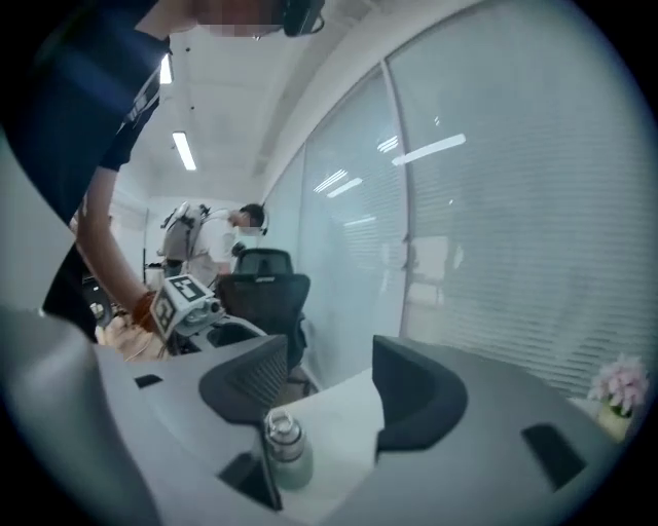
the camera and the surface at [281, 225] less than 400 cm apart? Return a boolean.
True
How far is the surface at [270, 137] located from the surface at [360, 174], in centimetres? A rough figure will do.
About 298 cm
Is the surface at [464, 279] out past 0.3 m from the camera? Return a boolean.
True
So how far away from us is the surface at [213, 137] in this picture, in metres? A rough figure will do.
About 2.06 m
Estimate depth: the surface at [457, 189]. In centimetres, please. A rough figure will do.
About 40 cm
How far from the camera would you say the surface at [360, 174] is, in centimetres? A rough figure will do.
About 78 cm
